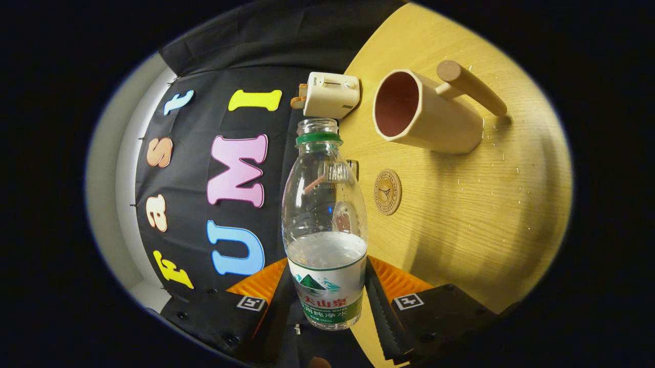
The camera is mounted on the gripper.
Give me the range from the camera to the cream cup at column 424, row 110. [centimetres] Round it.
approx. 8 cm
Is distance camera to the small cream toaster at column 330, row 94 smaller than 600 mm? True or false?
true
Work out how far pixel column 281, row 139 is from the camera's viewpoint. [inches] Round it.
approx. 27 in
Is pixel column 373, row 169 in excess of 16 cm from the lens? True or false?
true
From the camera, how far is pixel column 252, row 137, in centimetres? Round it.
approx. 68 cm
